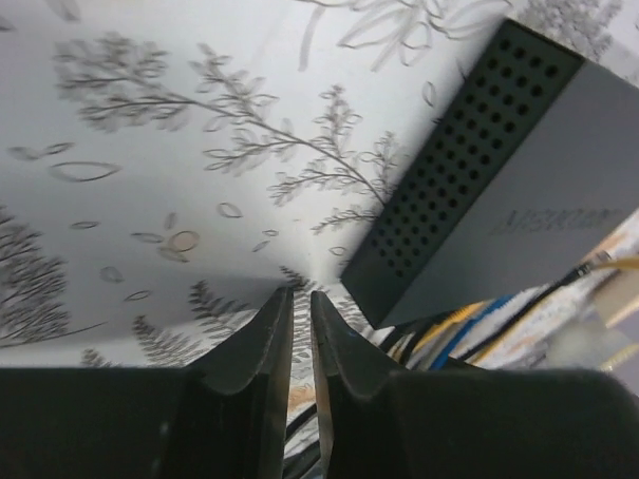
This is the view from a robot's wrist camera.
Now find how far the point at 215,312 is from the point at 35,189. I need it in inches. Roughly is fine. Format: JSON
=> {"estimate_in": 3}
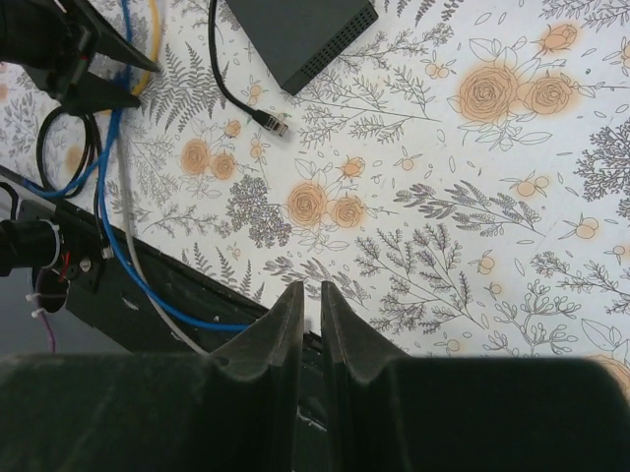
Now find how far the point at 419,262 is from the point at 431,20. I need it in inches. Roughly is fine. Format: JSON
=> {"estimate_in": 8}
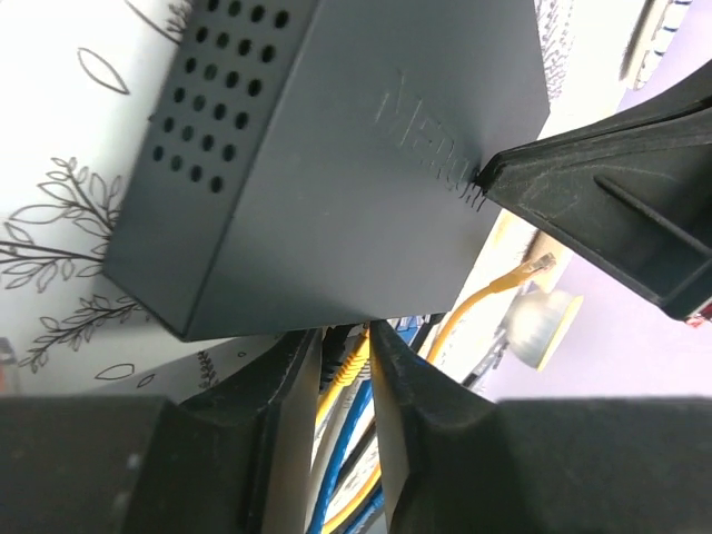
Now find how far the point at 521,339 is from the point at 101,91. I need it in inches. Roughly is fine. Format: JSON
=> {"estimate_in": 25}
